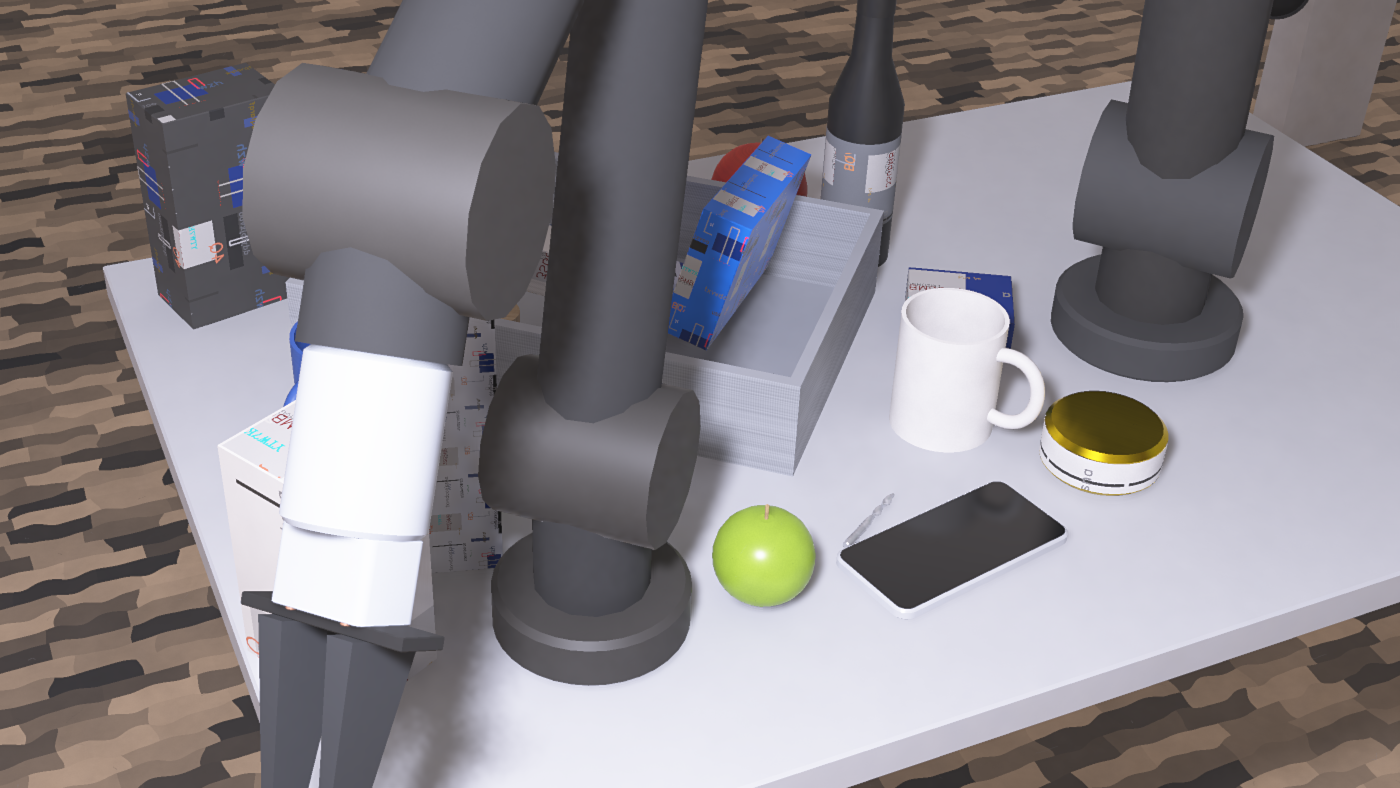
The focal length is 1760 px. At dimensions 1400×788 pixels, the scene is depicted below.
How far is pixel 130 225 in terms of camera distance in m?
2.74

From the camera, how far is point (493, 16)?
740 mm

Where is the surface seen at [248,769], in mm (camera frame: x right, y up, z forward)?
(-468, -389, 1824)

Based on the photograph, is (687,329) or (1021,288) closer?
(687,329)

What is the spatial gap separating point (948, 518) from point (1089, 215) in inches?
10.83

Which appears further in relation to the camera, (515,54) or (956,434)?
(956,434)

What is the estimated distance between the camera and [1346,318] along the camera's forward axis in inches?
55.62

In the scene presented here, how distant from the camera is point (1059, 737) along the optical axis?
74.98 inches

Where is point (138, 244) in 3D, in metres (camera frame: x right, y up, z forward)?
(-0.860, 0.229, 2.694)

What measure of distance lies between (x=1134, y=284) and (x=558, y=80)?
206.5 centimetres

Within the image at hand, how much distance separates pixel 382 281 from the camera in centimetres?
71.3

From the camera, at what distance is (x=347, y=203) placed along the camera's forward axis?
0.71m

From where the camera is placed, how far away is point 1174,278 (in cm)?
130.5

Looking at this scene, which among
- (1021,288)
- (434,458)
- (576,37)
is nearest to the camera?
(434,458)

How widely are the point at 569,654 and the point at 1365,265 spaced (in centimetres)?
83.0

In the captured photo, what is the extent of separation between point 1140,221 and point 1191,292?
81 millimetres

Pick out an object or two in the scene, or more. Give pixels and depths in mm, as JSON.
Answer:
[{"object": "phone", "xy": [951, 549], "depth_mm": 1142}]

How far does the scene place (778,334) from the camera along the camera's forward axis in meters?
1.36
